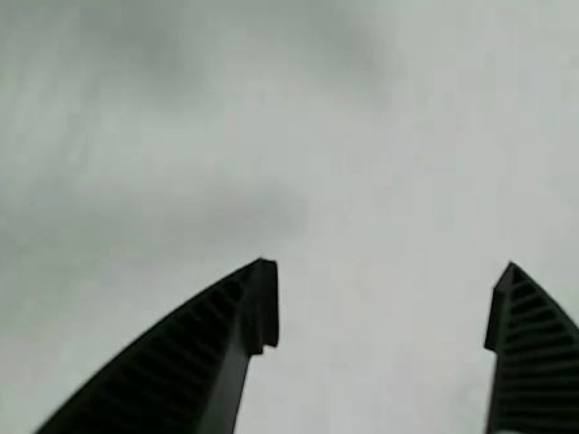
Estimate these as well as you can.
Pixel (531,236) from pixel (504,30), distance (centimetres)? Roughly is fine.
The distance is about 6 cm.
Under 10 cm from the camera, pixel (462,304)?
No.
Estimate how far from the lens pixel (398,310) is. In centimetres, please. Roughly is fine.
Approximately 18 cm.
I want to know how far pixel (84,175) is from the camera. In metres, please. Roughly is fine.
Maybe 0.17 m.
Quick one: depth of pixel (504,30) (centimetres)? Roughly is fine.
The camera is 16 cm from pixel (504,30).
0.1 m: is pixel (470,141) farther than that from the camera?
Yes.
